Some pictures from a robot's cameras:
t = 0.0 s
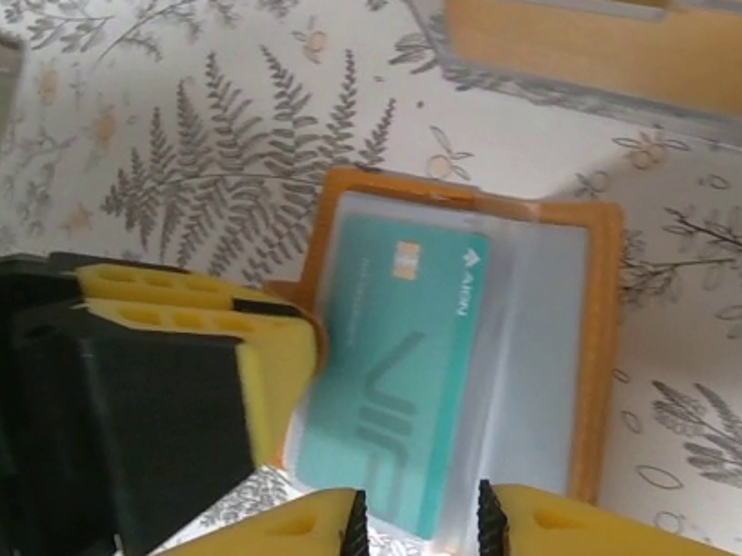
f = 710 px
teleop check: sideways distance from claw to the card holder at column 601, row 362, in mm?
right: 48

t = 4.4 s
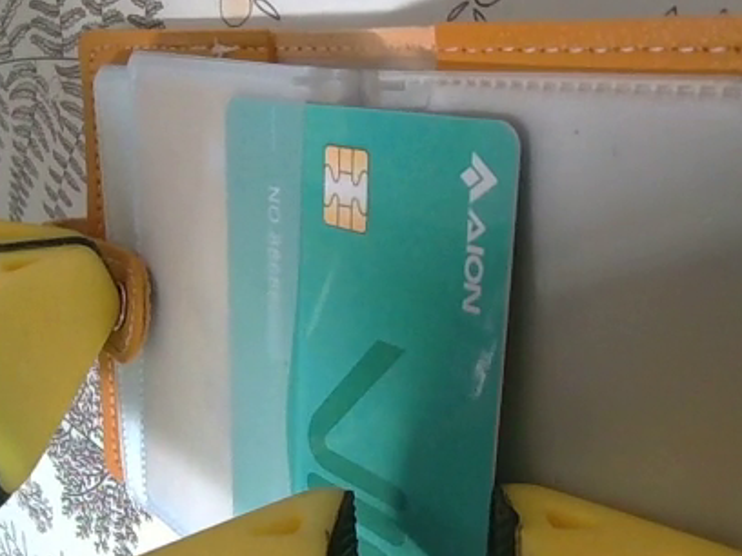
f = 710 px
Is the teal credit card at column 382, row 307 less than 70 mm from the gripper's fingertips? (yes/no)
Yes

